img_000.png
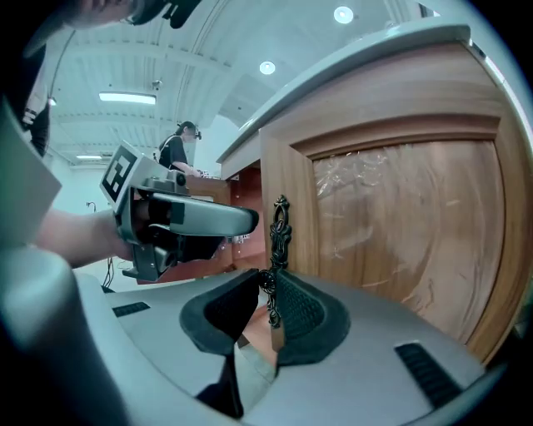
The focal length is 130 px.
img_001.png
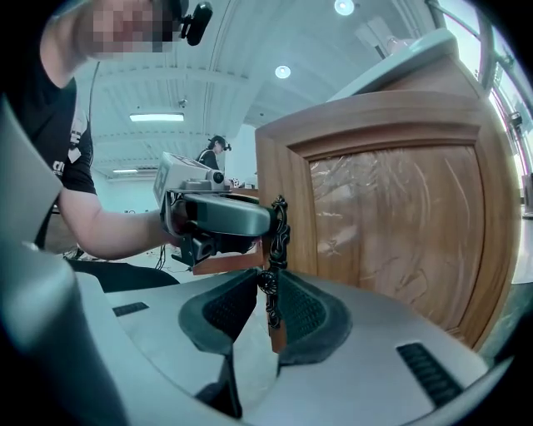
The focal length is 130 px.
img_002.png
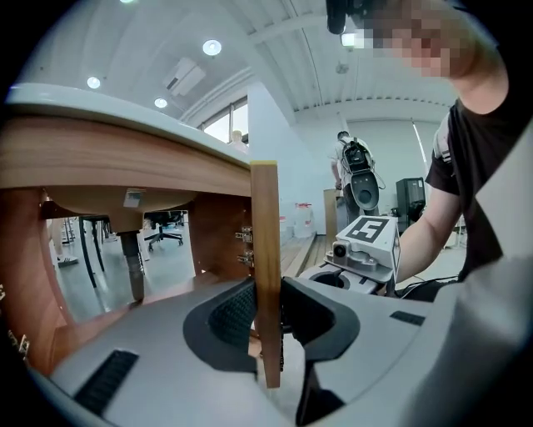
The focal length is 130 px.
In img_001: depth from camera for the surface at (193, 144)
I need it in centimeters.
327.1 centimeters
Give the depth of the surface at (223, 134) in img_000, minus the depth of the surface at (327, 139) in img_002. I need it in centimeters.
121.6 centimeters
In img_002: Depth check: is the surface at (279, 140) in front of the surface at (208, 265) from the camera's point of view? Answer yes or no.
No
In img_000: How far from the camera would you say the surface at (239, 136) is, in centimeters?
26.7 centimeters
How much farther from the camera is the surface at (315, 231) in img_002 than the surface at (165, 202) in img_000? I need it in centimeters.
219.9 centimeters
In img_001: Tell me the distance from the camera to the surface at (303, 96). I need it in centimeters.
470.8 centimeters
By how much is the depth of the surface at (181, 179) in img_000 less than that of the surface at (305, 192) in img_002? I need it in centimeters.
243.7 centimeters
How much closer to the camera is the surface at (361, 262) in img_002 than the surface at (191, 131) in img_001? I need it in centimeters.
265.0 centimeters
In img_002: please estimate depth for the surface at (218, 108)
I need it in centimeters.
387.2 centimeters
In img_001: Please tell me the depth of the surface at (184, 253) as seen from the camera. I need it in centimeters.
16.0 centimeters
